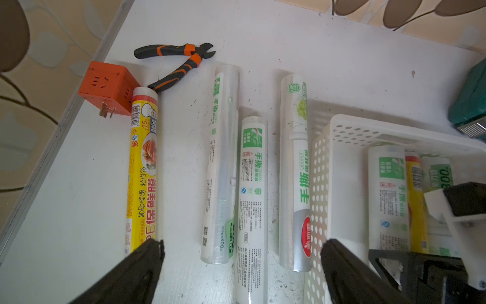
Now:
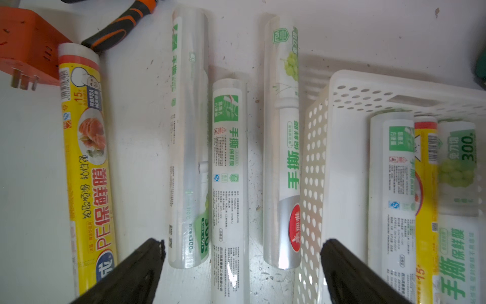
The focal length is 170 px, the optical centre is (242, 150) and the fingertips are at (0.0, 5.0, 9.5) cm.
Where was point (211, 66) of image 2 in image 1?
[240, 106]
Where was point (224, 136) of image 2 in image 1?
[250, 158]
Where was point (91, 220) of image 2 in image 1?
[144, 219]
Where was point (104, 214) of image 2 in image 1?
[152, 215]
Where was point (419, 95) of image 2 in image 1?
[400, 135]
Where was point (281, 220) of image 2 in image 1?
[295, 229]
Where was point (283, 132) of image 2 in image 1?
[296, 158]
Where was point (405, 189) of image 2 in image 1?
[394, 211]
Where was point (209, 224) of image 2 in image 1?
[235, 229]
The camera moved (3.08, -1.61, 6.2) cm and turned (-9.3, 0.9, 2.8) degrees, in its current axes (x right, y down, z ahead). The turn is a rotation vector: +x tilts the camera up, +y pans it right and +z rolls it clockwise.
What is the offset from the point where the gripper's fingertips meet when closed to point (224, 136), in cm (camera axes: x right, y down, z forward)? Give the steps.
Match in image 1: (250, 158)
Lens distortion: small
Corrected for the turn = (250, 158) rotated by (9.3, -0.9, -2.8) degrees = (247, 130)
Disparity in x = 247 − 224 = 23 px
Pixels from centre = 247 − 242 = 5 px
Depth = (focal length × move right − pixels from centre × move ahead) / disparity = (170 × 3.08 − 5 × 6.2) / 23 = (523.6 − 31) / 23 = 492.6 / 23 = 21.4 cm
Right of the camera = (x − centre x) × depth / focal length = (224 − 242) × 21.4 / 170 = -2.3 cm
Down from the camera = (y − centre y) × depth / focal length = (136 − 150) × 21.4 / 170 = -1.8 cm
From the fingertips = (right, down, depth) − fingertips = (-2.3, -1.8, 21.4) − (0.0, 5.0, 9.5) = (-2.3, -6.8, 11.9) cm
If I closed now, would that point be between the fingertips? no
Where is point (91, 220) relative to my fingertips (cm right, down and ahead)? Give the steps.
Match in image 1: (144, 219)
Lens distortion: small
Corrected for the turn = (144, 219) rotated by (9.3, -0.9, -2.8) degrees = (148, 194)
Disparity in x = 148 − 91 = 57 px
Pixels from centre = 148 − 242 = -94 px
Depth = (focal length × move right − pixels from centre × move ahead) / disparity = (170 × 3.08 − (-94) × 6.2) / 57 = (523.6 − (-582.8)) / 57 = 1106.4 / 57 = 19.4 cm
Right of the camera ≈ -17.2 cm
Down from the camera ≈ 7.5 cm
From the fingertips = (right, down, depth) − fingertips = (-17.2, 7.5, 19.4) − (0.0, 5.0, 9.5) = (-17.2, 2.5, 9.9) cm
If I closed now, would that point be between the fingertips? no
